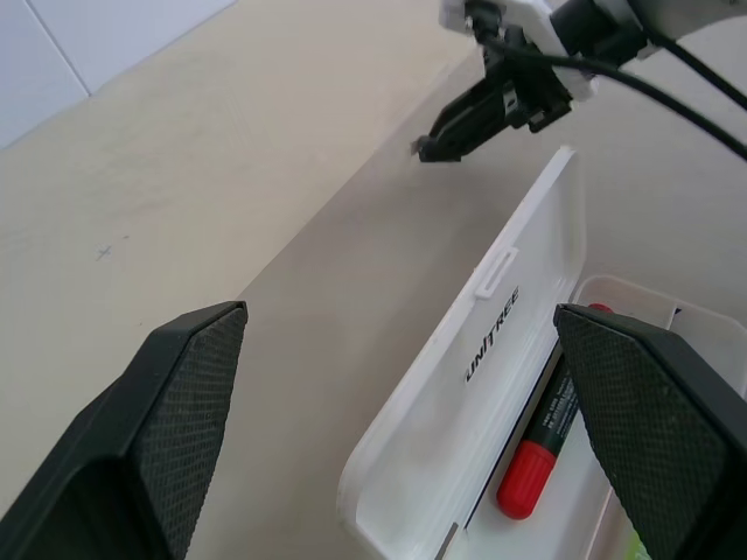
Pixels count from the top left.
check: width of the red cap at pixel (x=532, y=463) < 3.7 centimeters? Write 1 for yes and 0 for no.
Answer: 1
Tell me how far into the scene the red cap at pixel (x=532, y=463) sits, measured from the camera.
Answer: 20.8 centimeters.
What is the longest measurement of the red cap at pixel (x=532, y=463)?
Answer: 3.5 centimeters.
